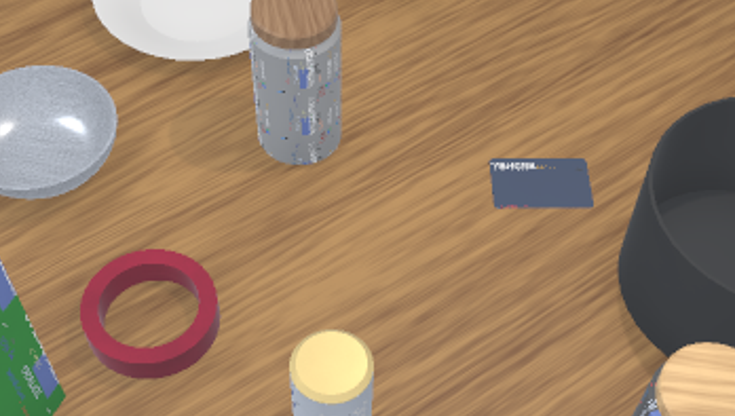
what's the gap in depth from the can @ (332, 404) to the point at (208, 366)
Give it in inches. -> 6.3 inches
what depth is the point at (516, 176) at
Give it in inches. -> 36.3 inches
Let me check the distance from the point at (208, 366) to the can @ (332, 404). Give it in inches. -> 7.4 inches
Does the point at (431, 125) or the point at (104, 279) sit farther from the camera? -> the point at (431, 125)
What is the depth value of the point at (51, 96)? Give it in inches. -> 37.0 inches
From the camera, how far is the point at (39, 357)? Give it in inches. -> 28.6 inches
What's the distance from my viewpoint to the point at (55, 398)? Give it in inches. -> 30.3 inches
